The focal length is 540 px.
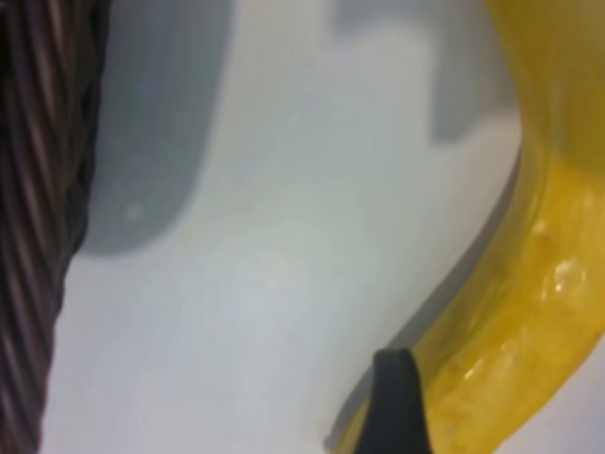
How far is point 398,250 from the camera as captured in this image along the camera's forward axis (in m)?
0.177

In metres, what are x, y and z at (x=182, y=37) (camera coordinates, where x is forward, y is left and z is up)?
(0.166, 0.037, 0.058)

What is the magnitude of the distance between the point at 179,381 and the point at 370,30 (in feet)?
0.437

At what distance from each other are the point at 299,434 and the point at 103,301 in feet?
0.269

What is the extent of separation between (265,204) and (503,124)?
0.256 feet

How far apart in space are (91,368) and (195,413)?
0.039 meters

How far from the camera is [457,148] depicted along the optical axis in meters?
0.169

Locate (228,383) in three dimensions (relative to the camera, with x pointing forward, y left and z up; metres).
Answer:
(0.193, 0.026, -0.054)

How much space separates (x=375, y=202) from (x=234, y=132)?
0.050 m

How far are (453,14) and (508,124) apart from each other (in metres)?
0.037

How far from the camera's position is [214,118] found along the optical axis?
0.172 m

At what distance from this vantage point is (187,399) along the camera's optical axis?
0.640 ft

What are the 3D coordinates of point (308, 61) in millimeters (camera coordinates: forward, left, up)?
(165, -2, 51)

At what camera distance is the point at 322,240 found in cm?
17.8

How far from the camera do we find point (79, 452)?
203 millimetres

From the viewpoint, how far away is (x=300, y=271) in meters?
0.181

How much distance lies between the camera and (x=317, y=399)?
192 mm

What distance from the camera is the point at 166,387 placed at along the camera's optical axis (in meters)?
0.195
